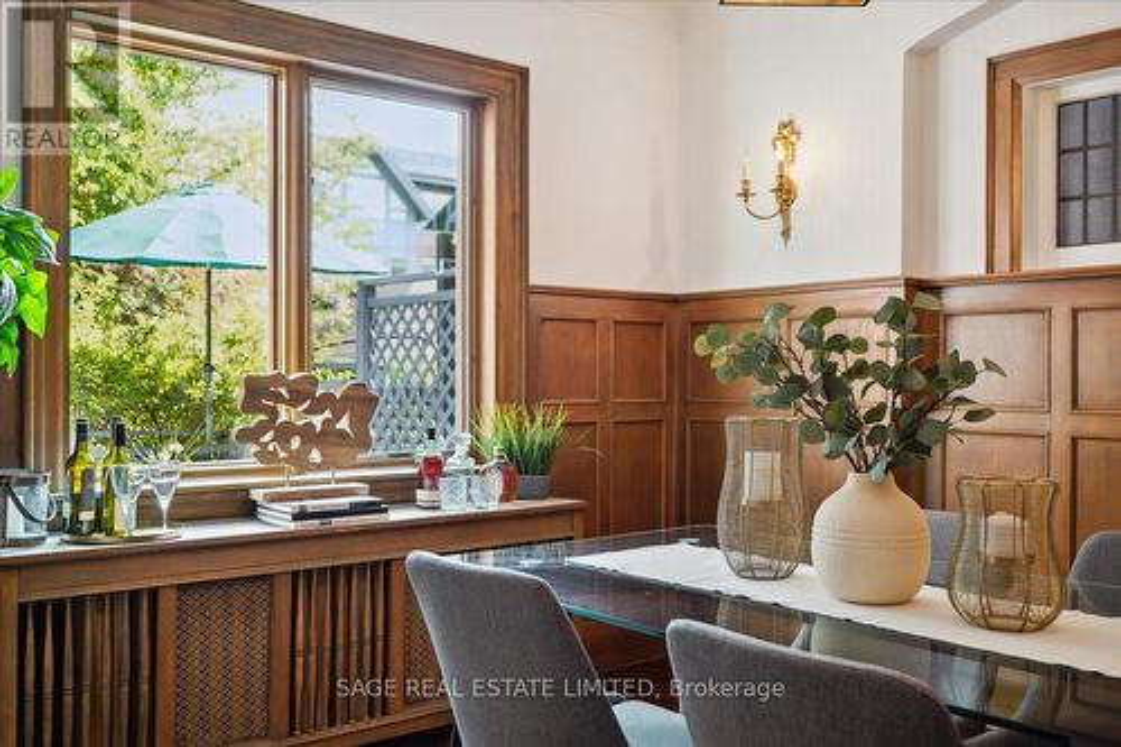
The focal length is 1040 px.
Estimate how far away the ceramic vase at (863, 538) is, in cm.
183.9
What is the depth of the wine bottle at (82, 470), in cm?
274.4
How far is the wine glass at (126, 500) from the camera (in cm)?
276.0
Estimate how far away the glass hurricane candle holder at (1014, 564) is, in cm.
166.9
